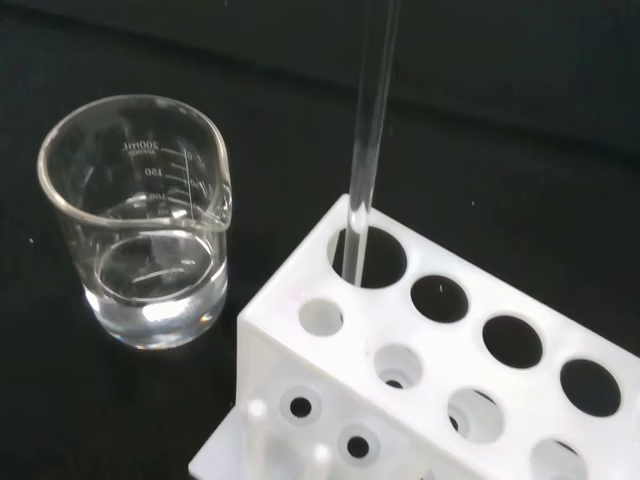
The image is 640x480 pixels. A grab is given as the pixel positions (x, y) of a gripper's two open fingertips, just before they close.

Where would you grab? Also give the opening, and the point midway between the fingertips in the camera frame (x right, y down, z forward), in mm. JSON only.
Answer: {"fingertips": [[24, 224], [252, 189]], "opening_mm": 89, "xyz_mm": [-73, -14, 250]}

